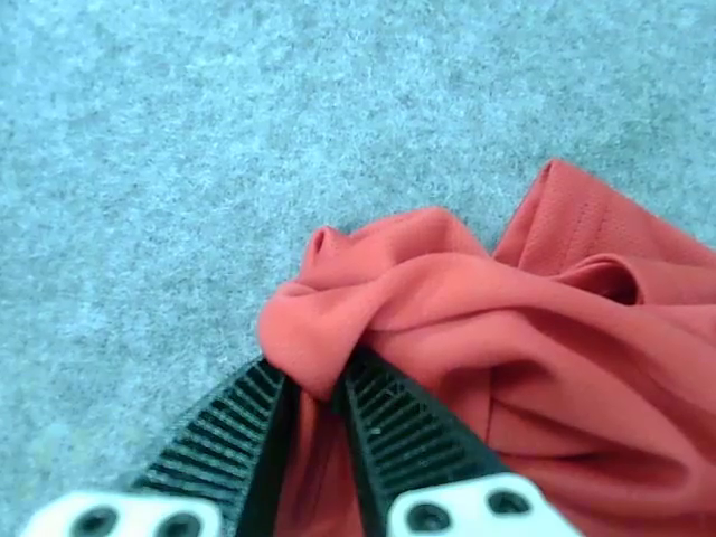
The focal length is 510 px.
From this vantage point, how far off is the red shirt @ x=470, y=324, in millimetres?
117 millimetres
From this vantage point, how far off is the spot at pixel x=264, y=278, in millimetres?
148 millimetres
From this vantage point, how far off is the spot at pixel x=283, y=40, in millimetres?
160 millimetres
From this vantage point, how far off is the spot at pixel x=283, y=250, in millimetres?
149 millimetres
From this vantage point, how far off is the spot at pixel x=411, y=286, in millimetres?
120 millimetres
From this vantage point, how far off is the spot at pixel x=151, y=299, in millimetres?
147 millimetres
